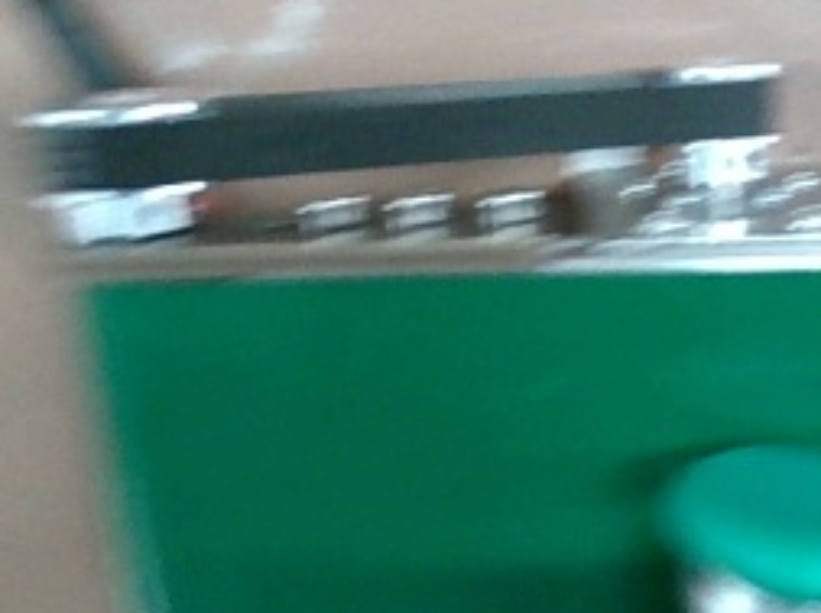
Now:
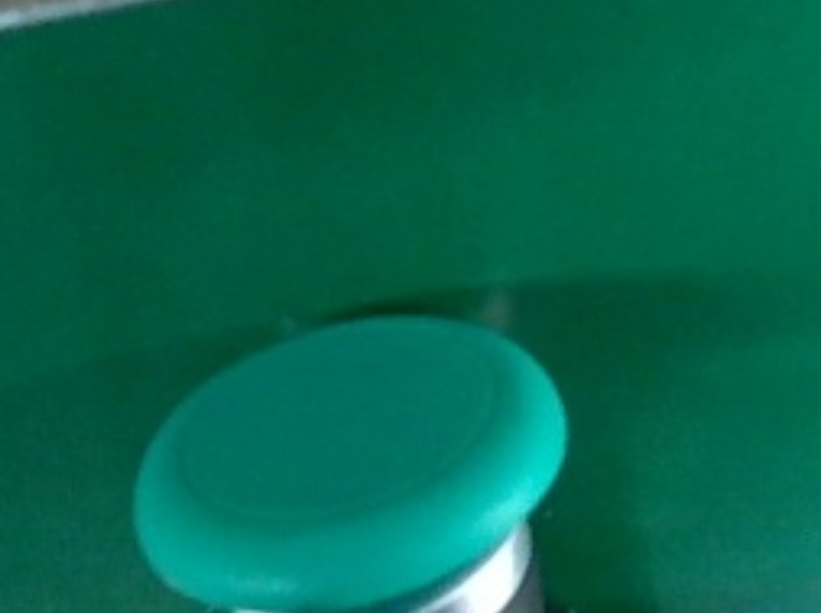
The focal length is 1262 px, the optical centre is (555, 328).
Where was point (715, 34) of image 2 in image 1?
[815, 346]
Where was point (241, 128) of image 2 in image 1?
[530, 358]
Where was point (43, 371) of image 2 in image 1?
[366, 488]
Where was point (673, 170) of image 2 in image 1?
[778, 421]
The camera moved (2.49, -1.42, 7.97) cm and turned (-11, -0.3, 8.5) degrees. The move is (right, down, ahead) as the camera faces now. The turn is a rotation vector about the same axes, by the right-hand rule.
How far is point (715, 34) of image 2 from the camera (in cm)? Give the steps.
In image 1: (815, 346)
Lens distortion: small
Corrected for the turn = (815, 346) rotated by (11, 0.3, -8.5) degrees = (808, 62)
Disparity in x = 808 - 715 = 93 px
Pixels from centre = 808 - 555 = 253 px
Depth = (focal length · move right - pixels from centre · move ahead) / disparity = (1262 · 2.49 - 253 · 7.97) / 93 = (3142.38 - 2016.41) / 93 = 1125.97 / 93 = 12.1 cm
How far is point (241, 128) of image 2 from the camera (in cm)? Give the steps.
In image 1: (530, 358)
Lens distortion: small
Corrected for the turn = (530, 358) rotated by (11, 0.3, -8.5) degrees = (523, 118)
Disparity in x = 523 - 241 = 282 px
Pixels from centre = 523 - 555 = -32 px
Depth = (focal length · move right - pixels from centre · move ahead) / disparity = (1262 · 2.49 - (-32) · 7.97) / 282 = (3142.38 - (-255.04)) / 282 = 3397.42 / 282 = 12.0 cm
